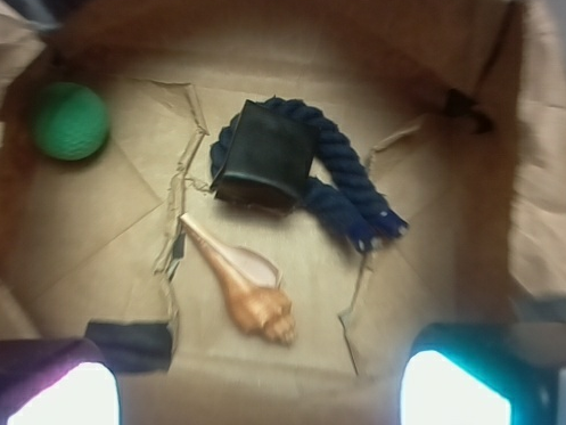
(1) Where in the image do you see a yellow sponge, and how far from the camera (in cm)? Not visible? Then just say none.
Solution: none
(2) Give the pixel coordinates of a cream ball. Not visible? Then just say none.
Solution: none
